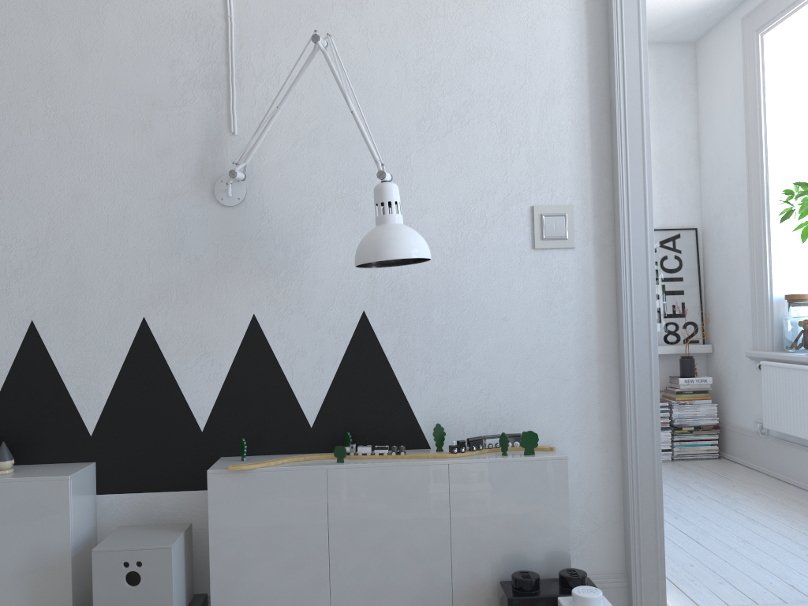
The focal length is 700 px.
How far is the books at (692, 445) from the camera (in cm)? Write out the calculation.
Opposite edges: (672, 445), (717, 443)
Physical size ≈ 31.0 cm
Apparent size = √((717 - 672)² + (445 - 443)²) = 45 px
Depth = focal length × physical size / apparent size = 700 × 31.0 / 45 = 482.2 cm
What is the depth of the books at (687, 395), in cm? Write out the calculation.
Opposite edges: (663, 395), (712, 396)
Physical size ≈ 33.7 cm
Apparent size = √((712 - 663)² + (396 - 395)²) = 49 px
Depth = focal length × physical size / apparent size = 700 × 33.7 / 49 = 481.4 cm
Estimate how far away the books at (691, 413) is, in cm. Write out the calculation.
Opposite edges: (670, 415), (717, 413)
Physical size ≈ 32.4 cm
Apparent size = √((717 - 670)² + (415 - 413)²) = 47 px
Depth = focal length × physical size / apparent size = 700 × 32.4 / 47 = 482.6 cm
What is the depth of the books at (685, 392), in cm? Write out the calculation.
Opposite edges: (664, 391), (710, 391)
Physical size ≈ 32.0 cm
Apparent size = 710 - 664 = 46 px
Depth = focal length × physical size / apparent size = 700 × 32.0 / 46 = 487.0 cm
